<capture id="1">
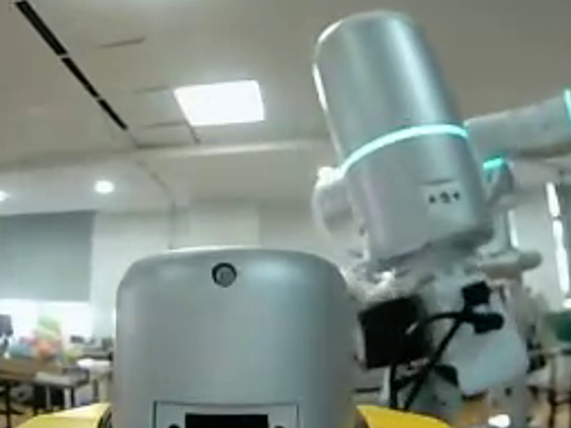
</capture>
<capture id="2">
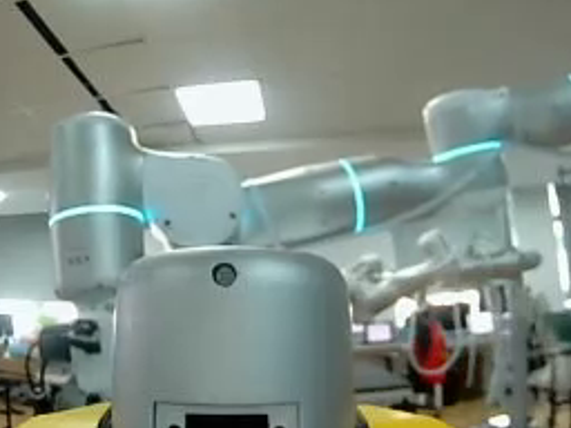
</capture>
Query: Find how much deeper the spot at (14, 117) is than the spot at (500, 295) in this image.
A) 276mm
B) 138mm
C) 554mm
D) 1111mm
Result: D)
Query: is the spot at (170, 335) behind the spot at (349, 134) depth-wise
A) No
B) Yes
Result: A)
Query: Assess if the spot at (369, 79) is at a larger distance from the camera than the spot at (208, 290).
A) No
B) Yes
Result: B)
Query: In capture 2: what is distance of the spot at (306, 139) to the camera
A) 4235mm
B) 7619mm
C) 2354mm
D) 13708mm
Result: A)
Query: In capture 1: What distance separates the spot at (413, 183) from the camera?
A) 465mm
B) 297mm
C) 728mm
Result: B)
